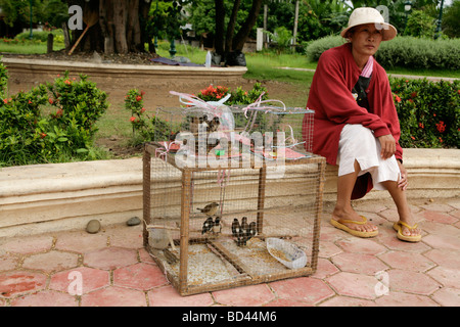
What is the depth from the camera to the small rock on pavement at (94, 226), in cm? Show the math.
Opposite edges: (85, 226), (101, 226)
Actual size across the view ≈ 10.0 cm
Apparent size = 101 − 85 = 16 px
Focal length ≈ 460 px
Distance from the camera = focal length × actual size ÷ apparent size = 460 × 10.0 ÷ 16 = 287.5 cm
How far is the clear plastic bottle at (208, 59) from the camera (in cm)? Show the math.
Opposite edges: (209, 50), (207, 67)
Actual size across the view ≈ 33.1 cm
Apparent size = √((209 − 207)² + (67 − 50)²) = 17 px
Distance from the camera = focal length × actual size ÷ apparent size = 460 × 33.1 ÷ 17 = 895.6 cm
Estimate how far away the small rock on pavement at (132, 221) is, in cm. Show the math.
Opposite edges: (125, 222), (140, 220)
Actual size across the view ≈ 10.3 cm
Apparent size = √((140 − 125)² + (222 − 220)²) = 15 px
Distance from the camera = focal length × actual size ÷ apparent size = 460 × 10.3 ÷ 15 = 315.9 cm
